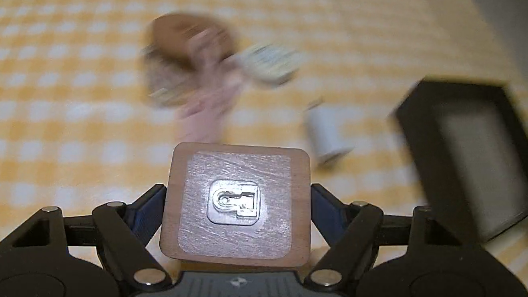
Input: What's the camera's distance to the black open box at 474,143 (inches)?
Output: 11.7 in
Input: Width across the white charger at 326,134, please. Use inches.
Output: 1.2 in
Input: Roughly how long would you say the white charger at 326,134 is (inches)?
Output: 2.1 in
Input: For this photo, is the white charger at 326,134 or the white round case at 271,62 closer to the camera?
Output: the white charger
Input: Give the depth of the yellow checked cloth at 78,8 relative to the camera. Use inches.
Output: 12.5 in
